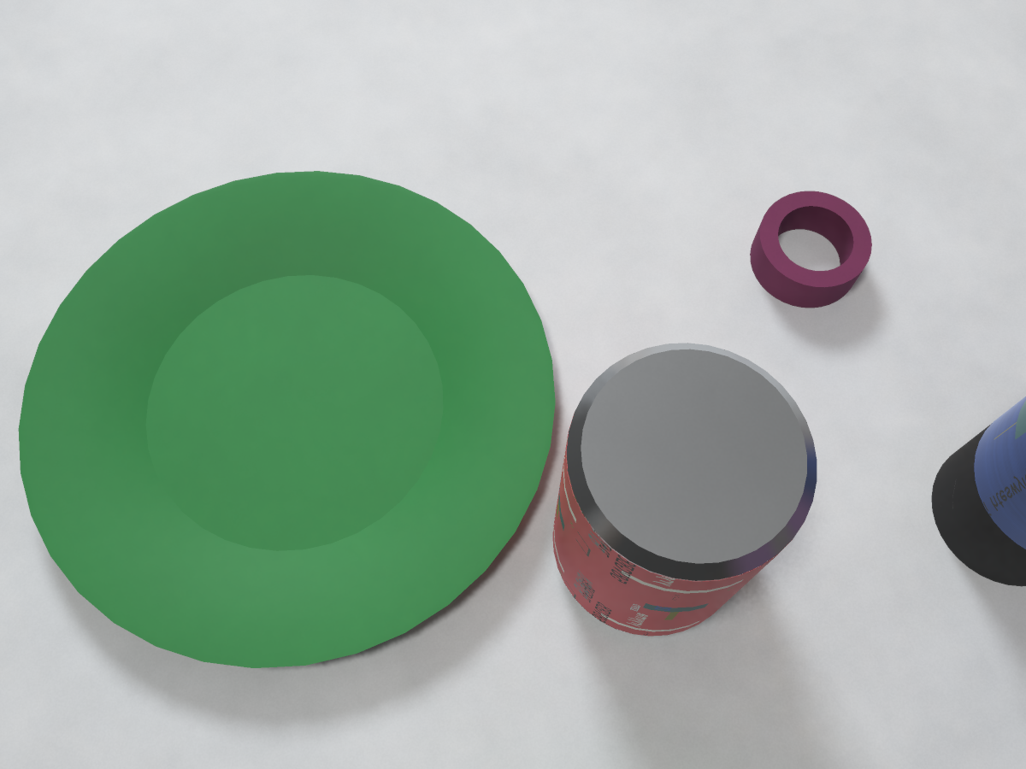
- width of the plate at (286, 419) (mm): 211
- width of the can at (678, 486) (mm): 72
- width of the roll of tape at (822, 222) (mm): 46
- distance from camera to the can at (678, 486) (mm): 287
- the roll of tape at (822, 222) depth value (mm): 439
